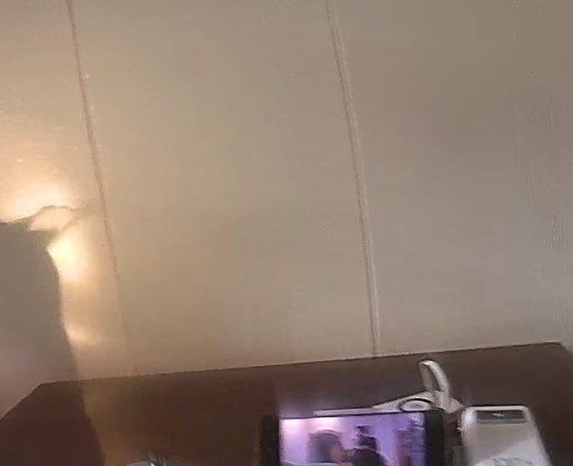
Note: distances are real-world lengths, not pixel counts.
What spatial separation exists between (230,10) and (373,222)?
0.38 meters

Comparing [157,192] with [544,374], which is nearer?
[544,374]

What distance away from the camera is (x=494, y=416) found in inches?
18.02

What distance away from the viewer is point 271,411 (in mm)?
624

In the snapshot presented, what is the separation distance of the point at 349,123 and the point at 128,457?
1.765 feet

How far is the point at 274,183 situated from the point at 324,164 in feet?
0.26

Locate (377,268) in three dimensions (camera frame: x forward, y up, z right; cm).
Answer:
(79.3, -4.9, 13.4)

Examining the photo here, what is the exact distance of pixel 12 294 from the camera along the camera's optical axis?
0.86 m

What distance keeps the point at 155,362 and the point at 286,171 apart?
0.37 m

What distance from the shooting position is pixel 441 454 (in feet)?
1.27

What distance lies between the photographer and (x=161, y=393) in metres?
0.72

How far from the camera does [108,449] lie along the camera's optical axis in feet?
1.81

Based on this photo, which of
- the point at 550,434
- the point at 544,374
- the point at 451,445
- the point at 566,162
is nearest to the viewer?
the point at 451,445

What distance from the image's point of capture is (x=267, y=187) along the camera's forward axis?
797 millimetres

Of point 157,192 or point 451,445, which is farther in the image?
point 157,192

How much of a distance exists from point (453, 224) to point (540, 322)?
0.677 feet

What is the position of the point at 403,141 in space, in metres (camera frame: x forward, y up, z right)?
(0.770, 0.138, 0.169)

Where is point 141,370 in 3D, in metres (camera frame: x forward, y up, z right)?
(0.848, -0.223, -0.240)

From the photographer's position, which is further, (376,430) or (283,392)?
(283,392)

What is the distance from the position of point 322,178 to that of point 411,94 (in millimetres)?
183

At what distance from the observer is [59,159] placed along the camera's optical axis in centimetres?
82.3

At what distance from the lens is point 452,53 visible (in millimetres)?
747

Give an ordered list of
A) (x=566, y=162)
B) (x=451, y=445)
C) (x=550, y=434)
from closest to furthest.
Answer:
(x=451, y=445)
(x=550, y=434)
(x=566, y=162)
